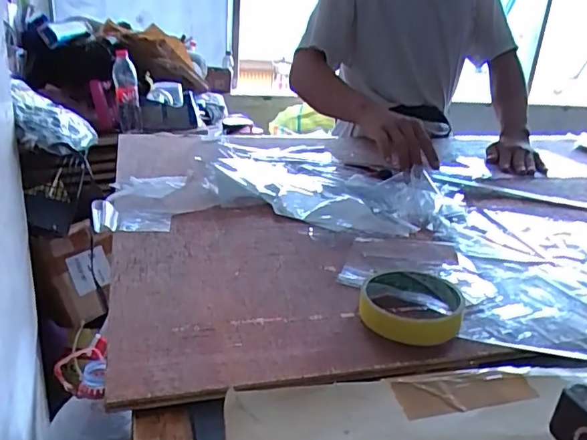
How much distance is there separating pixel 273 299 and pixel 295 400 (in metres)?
0.133

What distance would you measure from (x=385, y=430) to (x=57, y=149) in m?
0.994

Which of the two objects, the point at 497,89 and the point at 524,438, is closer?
the point at 524,438

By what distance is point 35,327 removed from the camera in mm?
1198

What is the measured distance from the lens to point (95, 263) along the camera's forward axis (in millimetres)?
1270

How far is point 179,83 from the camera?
4.934 feet

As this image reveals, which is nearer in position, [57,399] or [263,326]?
[263,326]

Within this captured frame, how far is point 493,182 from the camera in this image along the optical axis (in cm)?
83.8

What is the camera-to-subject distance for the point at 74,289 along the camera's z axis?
4.164 feet

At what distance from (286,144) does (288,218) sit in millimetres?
379

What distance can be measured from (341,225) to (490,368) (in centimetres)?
27.2

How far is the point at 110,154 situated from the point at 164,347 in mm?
1012

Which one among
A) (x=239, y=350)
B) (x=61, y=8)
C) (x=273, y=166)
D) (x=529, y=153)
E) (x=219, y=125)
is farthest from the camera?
(x=61, y=8)

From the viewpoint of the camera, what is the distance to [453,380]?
1.186 feet

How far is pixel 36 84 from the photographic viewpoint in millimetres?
1361

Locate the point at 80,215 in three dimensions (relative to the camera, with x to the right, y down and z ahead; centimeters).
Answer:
(-51.1, -1.0, 125.1)

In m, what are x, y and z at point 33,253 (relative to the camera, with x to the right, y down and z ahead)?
(-0.585, 0.075, 1.175)

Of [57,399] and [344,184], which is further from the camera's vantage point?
[57,399]

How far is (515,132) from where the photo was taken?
41.39 inches

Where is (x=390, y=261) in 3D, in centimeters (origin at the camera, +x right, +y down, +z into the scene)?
(10.1, 4.3, 54.0)

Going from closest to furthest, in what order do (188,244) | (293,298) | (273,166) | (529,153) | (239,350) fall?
(239,350)
(293,298)
(188,244)
(273,166)
(529,153)

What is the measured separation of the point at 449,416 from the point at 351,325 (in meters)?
0.114

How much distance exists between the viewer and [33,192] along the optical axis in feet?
4.059
